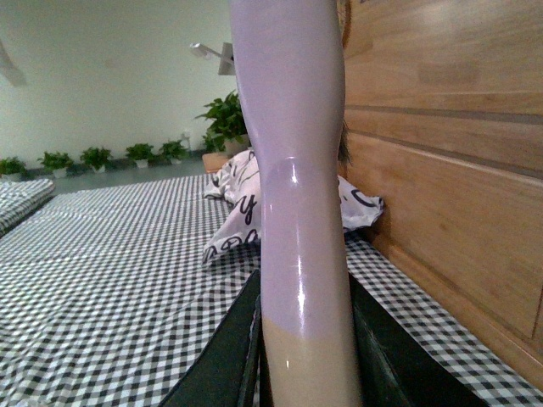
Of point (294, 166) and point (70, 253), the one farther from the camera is point (70, 253).
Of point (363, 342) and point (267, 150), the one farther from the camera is point (267, 150).
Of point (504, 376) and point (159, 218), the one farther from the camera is point (159, 218).
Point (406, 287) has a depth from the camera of 62.2 cm.
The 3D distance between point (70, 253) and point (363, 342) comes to 99.2 cm.
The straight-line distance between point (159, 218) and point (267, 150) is 103.9 cm.
